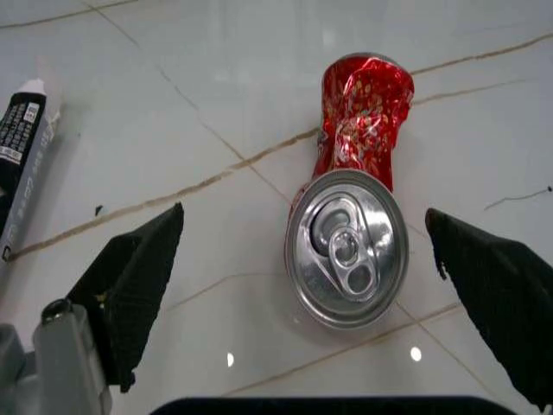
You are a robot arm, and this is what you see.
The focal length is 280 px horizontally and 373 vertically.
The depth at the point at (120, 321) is seven centimetres.
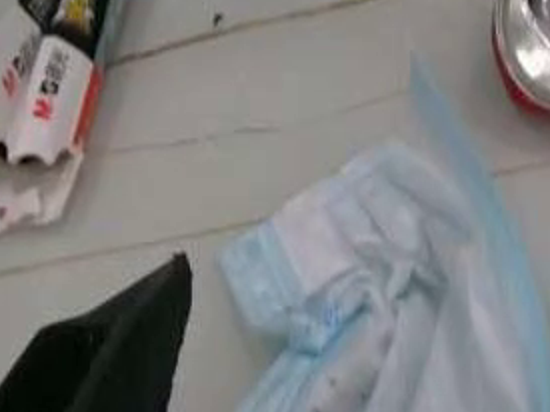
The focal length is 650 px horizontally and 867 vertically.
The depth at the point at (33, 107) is twenty-six centimetres.
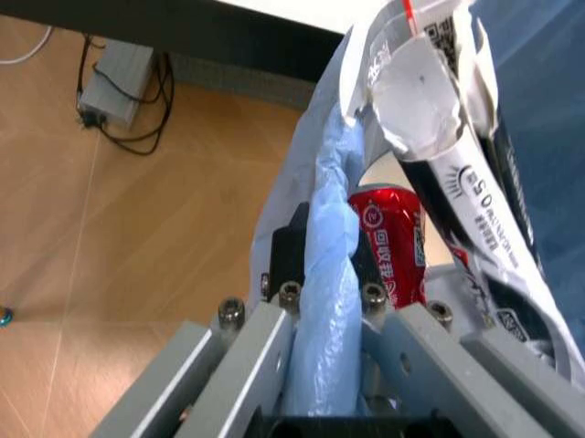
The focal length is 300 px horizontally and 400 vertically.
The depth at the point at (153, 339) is seventy-seven centimetres.
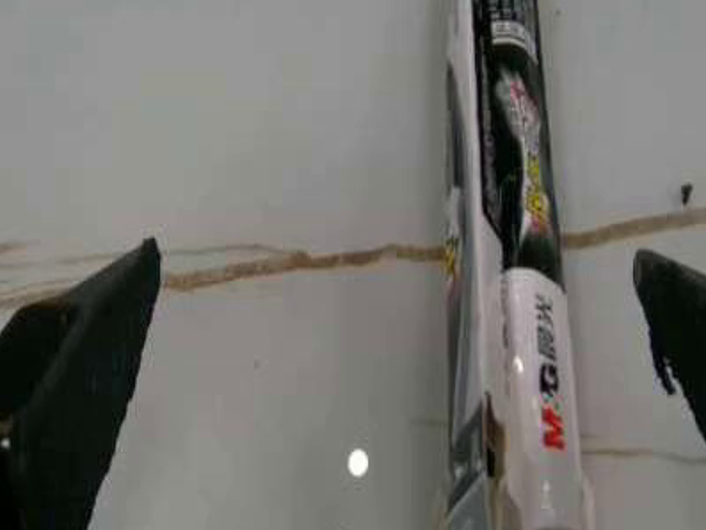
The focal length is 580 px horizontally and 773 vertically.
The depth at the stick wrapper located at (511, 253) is seventeen centimetres.
